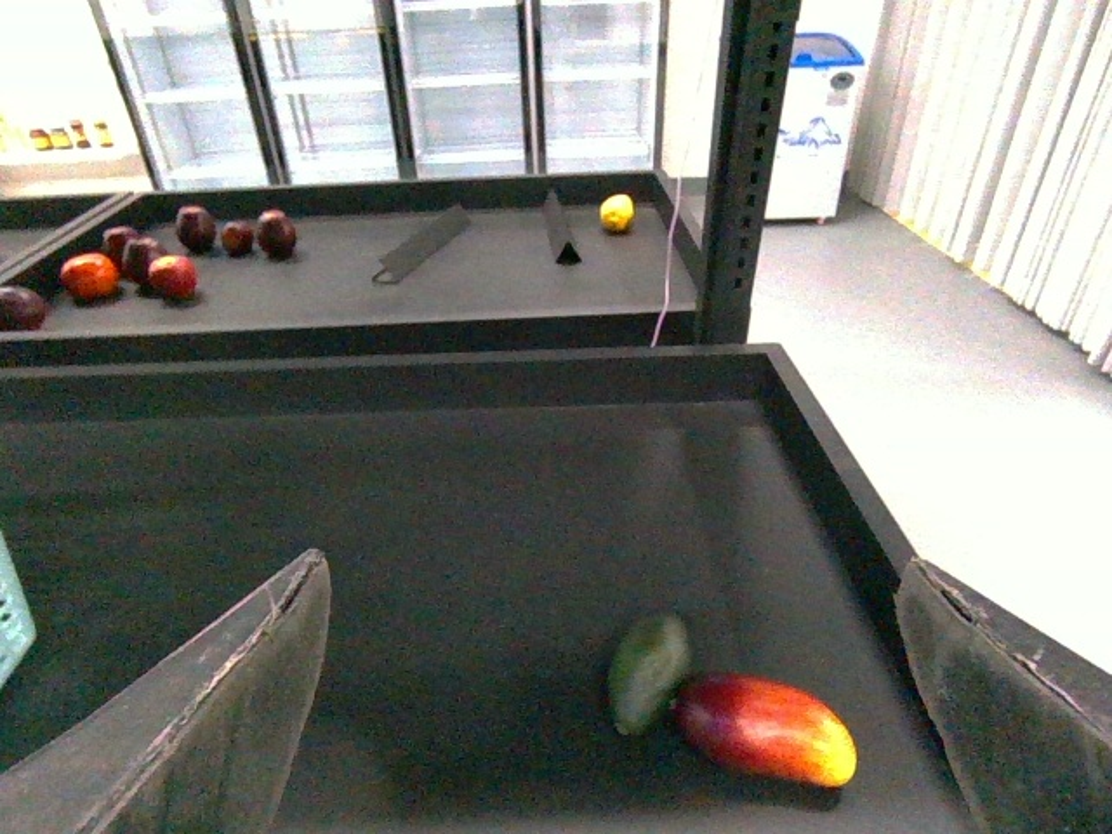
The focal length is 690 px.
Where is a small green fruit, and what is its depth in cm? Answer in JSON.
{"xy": [648, 669], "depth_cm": 50.6}
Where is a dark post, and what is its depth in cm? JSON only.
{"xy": [747, 155], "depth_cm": 76.2}
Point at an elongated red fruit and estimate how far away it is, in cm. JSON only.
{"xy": [765, 730], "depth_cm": 45.9}
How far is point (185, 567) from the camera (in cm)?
66.8
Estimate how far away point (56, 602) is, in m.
0.628
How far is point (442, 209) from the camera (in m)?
1.592
